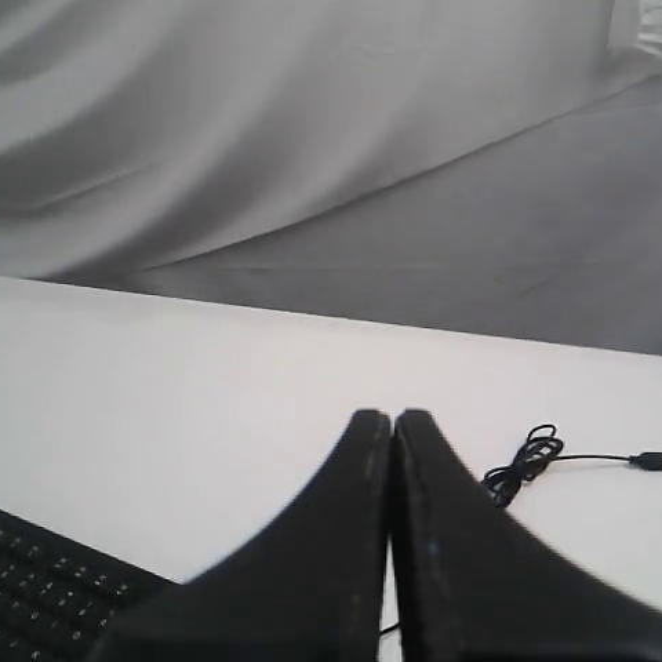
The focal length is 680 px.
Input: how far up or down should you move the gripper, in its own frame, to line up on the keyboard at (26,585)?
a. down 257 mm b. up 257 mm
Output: a
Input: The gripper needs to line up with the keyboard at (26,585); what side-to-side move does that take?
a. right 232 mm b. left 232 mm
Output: b
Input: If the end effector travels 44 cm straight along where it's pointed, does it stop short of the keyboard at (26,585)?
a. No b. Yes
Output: a
